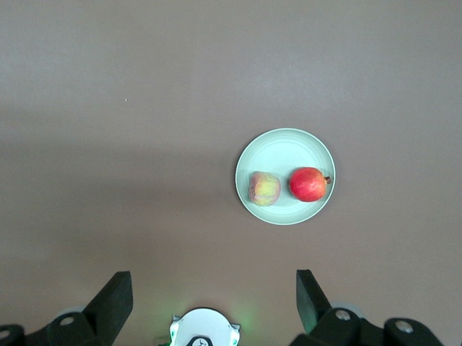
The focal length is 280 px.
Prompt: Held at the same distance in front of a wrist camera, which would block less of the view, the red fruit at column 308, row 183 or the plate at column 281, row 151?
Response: the red fruit

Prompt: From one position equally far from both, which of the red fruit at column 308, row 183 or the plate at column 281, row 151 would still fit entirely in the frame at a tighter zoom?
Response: the red fruit

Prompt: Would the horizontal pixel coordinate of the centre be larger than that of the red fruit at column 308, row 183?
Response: no

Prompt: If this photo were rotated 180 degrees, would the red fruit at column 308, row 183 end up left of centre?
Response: yes

